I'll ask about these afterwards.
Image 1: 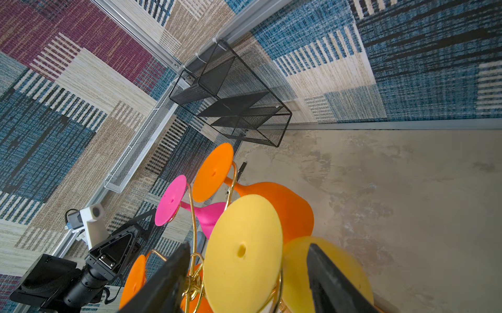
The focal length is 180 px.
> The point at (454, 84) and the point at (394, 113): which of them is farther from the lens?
The point at (394, 113) is further away.
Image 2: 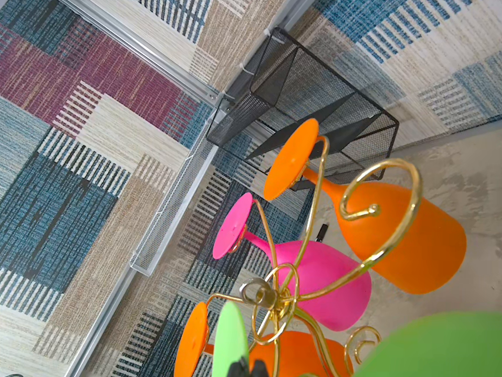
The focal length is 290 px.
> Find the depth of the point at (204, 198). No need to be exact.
About 87 centimetres.
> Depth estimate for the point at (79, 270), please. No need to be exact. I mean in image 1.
35 centimetres or so.
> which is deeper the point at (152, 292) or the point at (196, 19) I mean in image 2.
That's the point at (152, 292).
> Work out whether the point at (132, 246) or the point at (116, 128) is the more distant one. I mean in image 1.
The point at (116, 128) is deeper.
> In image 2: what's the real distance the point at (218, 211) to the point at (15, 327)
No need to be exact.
56 centimetres
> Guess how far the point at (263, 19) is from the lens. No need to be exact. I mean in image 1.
It's roughly 32 centimetres from the lens.
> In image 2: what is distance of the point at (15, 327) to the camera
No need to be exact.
It's roughly 65 centimetres from the lens.
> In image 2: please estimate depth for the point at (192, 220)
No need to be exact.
About 84 centimetres.
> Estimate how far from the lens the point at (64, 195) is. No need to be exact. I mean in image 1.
The point at (64, 195) sits about 59 centimetres away.
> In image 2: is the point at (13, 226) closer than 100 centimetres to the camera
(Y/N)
Y
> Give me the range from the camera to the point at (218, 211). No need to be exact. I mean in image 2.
About 88 centimetres from the camera.
